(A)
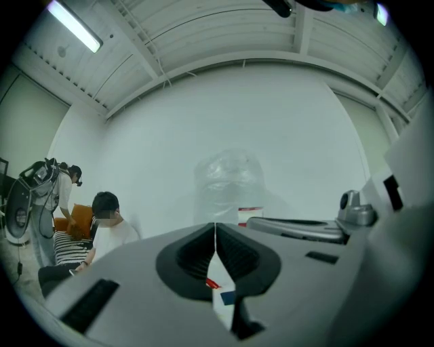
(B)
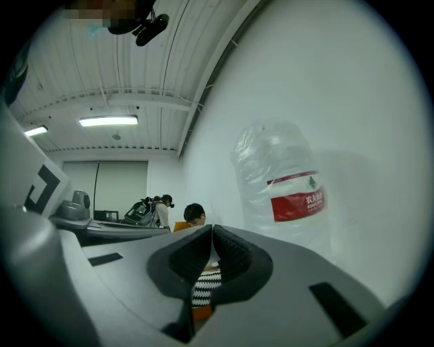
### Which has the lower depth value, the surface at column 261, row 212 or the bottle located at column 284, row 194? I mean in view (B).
bottle located at column 284, row 194

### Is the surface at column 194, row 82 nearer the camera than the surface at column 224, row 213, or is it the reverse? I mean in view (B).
surface at column 224, row 213

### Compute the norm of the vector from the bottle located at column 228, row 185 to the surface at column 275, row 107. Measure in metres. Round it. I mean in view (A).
0.79

